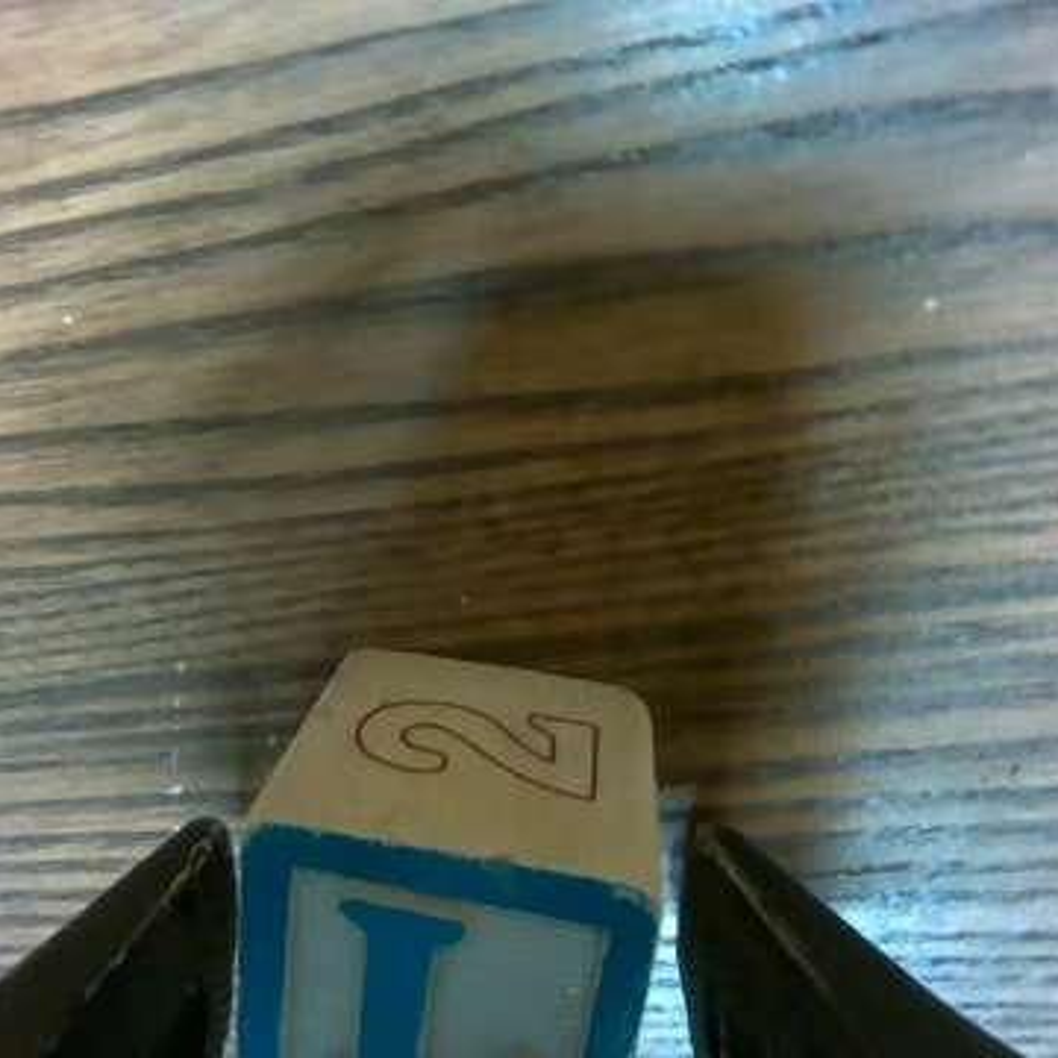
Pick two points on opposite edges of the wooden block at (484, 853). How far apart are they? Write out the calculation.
Actual size ≈ 3.1 cm
Opposite edges: (239, 853), (659, 853)
Apparent size = 659 - 239 = 420 px
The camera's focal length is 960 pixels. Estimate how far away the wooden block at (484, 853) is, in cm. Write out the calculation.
Distance = focal length * actual size / apparent size = 960 * 3.1 / 420 = 7.1 cm
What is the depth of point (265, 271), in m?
0.087
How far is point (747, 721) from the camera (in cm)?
9.2
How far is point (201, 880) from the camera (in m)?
0.082
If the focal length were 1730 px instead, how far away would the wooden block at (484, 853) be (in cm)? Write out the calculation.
Distance = focal length * actual size / apparent size = 1730 * 3.1 / 420 = 12.8 cm
